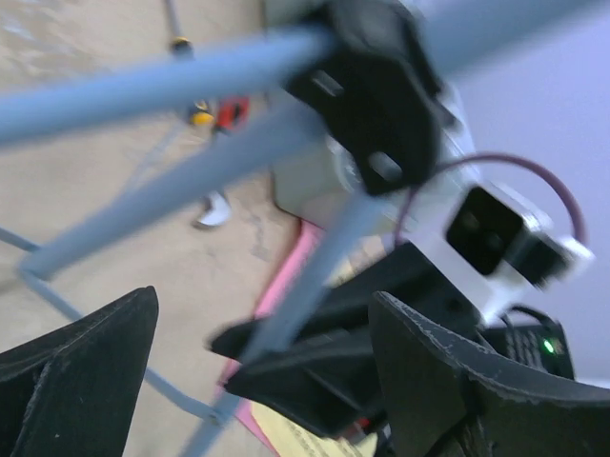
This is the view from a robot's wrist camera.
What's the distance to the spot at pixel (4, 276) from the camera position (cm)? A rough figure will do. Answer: 26 cm
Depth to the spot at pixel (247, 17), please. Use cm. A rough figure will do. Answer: 61 cm
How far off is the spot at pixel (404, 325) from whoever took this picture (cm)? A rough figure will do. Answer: 11 cm
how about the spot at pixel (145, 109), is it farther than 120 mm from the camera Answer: no
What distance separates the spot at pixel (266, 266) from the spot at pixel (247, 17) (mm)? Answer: 388 mm
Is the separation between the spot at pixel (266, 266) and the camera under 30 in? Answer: yes
